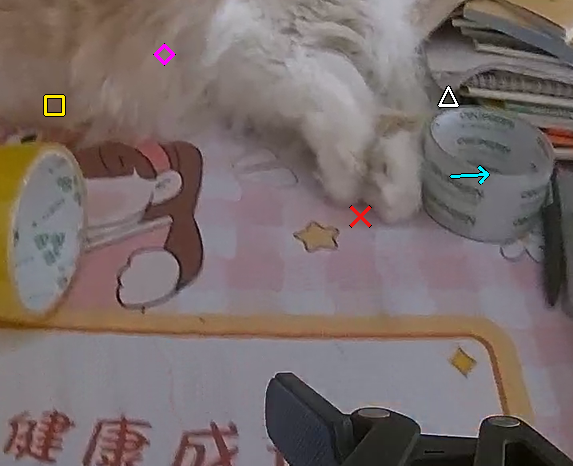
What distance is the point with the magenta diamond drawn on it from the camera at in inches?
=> 14.7 in
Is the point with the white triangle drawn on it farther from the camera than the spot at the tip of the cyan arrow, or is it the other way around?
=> The point with the white triangle drawn on it
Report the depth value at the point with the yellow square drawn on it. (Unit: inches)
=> 15.5 in
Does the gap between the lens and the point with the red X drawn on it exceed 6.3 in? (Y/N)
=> Y
